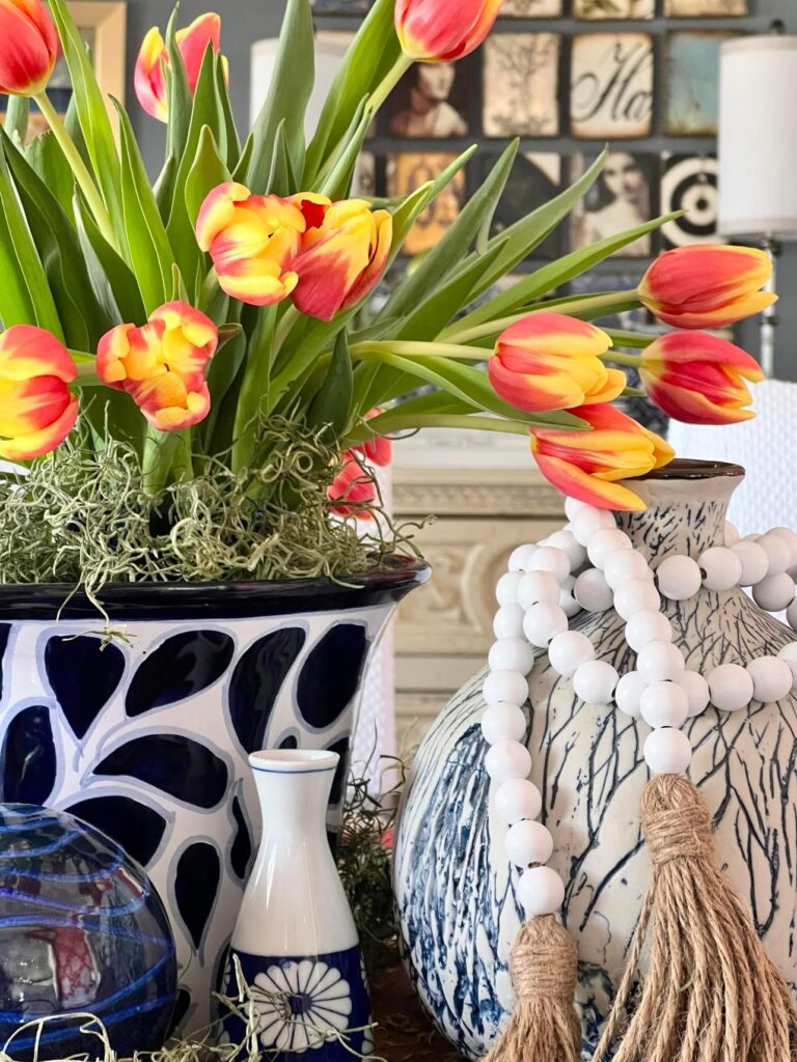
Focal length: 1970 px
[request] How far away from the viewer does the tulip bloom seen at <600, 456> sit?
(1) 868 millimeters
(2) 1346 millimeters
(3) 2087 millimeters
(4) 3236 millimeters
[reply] 1
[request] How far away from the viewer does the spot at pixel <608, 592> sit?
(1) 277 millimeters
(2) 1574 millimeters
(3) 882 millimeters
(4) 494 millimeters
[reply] 3
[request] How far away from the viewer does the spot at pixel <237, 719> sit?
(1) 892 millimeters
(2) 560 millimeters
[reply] 1
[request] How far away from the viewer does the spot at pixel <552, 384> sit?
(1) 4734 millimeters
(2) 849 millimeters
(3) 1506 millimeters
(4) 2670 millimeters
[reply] 2
